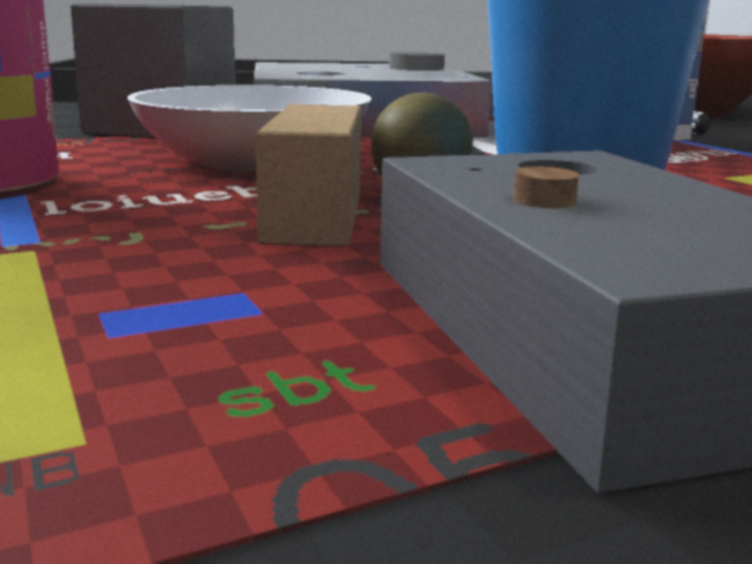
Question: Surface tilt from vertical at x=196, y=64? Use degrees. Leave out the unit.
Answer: 0

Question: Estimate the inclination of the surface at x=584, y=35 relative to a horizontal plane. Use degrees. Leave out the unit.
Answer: 83

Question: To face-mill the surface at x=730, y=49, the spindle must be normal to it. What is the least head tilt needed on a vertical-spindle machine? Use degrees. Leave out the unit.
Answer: 78

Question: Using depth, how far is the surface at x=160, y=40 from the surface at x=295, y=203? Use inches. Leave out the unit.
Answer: 9

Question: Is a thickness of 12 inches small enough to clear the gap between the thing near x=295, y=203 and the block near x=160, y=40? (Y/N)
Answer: N

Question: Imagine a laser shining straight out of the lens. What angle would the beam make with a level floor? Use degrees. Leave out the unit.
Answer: 19

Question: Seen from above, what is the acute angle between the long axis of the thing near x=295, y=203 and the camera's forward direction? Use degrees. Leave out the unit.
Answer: 1

